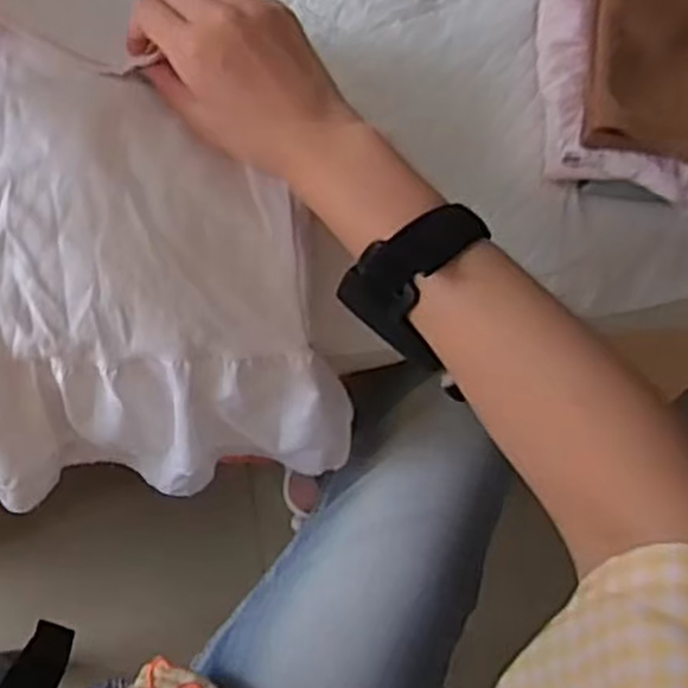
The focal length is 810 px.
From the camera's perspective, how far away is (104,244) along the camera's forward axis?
464 millimetres

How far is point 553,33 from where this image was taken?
1.776ft

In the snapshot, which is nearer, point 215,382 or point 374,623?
point 215,382

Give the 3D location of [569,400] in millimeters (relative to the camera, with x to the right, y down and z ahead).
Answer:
(85, 25, 350)

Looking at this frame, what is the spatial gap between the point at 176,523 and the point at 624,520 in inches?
36.05

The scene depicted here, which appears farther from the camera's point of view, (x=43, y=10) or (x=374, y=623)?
(x=374, y=623)

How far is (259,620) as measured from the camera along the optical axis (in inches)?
23.41

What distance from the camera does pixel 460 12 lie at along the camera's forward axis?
54.9 centimetres

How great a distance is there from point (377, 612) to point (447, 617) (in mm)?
51

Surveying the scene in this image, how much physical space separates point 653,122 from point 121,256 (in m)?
0.302

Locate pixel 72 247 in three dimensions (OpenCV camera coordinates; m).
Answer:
(-0.160, -0.056, 0.462)

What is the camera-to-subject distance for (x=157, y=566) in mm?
1151

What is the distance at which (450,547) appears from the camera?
59.4 centimetres

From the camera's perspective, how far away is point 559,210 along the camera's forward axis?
1.818ft

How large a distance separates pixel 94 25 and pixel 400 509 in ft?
1.262

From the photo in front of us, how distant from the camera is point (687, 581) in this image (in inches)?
11.97

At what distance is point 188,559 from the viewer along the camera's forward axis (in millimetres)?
1149

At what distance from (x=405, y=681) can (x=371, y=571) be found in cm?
7.8

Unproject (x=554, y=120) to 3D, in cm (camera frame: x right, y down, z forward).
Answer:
(11.5, -12.7, 53.1)

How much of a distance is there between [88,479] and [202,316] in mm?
787
